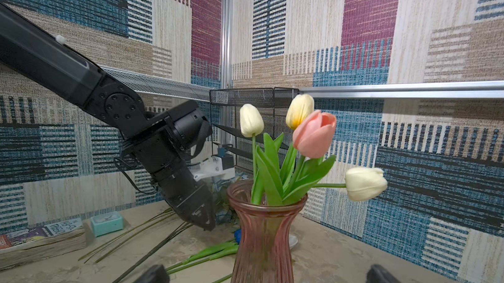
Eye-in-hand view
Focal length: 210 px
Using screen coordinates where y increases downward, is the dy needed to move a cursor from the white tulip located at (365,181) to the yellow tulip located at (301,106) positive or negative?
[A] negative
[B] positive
A
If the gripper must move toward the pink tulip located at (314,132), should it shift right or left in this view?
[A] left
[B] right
B
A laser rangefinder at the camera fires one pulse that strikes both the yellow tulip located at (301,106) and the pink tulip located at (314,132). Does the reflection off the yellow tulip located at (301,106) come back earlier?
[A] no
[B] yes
A
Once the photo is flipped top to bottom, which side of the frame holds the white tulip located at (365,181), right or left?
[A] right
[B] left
A
